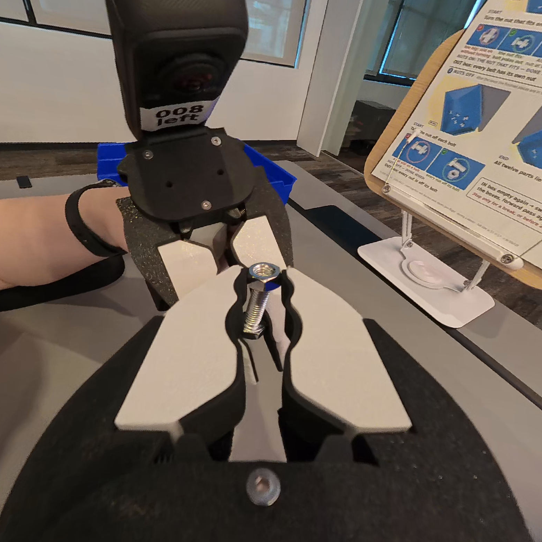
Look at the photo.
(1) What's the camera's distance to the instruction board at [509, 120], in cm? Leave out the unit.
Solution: 37.5
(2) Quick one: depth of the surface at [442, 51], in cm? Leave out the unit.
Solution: 43.3
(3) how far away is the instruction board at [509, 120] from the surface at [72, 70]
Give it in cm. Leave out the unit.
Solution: 278.6
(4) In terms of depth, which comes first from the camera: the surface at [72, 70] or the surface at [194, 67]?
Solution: surface at [194, 67]
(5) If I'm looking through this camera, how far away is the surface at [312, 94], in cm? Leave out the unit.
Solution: 331.5
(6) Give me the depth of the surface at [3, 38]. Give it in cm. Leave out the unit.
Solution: 187.2
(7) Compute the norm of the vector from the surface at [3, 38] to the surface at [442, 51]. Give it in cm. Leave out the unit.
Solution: 268.7
